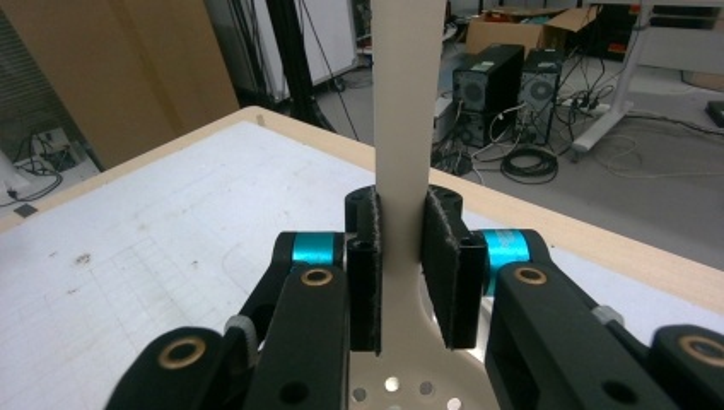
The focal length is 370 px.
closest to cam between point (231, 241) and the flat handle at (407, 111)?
The flat handle at (407, 111)
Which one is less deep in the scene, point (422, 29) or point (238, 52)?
Point (422, 29)
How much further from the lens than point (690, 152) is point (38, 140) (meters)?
0.56 m
